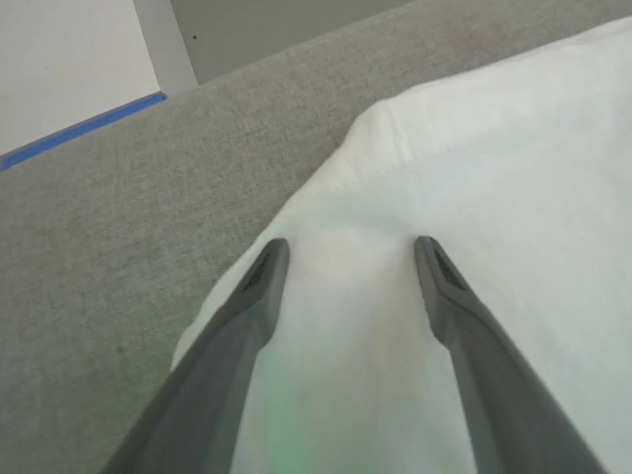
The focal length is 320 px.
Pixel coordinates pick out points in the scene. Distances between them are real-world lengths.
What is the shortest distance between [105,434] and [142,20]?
39.5cm

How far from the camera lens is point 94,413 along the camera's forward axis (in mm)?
99

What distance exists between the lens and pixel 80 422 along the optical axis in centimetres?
9.9

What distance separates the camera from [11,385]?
0.10 metres

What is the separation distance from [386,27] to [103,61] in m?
0.33

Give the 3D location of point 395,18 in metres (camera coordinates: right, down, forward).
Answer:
(0.034, -0.093, 0.130)

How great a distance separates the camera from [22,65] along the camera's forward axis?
345 mm

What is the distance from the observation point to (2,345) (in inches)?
4.20

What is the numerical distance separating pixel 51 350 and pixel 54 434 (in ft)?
0.08

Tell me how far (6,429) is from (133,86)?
325 mm

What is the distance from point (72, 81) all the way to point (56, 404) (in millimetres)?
359

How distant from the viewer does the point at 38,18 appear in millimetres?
344

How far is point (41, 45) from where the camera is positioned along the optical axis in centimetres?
34.2

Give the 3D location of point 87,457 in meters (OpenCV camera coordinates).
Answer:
(-0.066, 0.064, 0.096)

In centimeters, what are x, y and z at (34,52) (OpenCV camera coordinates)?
(-30.0, -19.6, 34.3)

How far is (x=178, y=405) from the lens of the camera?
2.46 inches

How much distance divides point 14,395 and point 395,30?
7.36 inches

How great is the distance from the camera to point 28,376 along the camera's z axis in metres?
0.10
